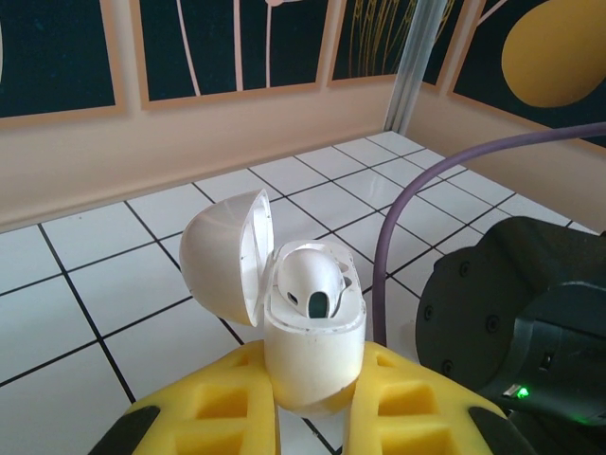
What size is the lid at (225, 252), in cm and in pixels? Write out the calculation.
True size ≈ 3.1 cm
Endpoints: (213, 313), (237, 197)
Apparent size = sqrt((237 - 213)^2 + (313 - 197)^2) = 118 px
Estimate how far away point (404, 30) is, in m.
0.77
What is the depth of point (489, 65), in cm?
72.3
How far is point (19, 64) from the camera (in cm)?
38.8
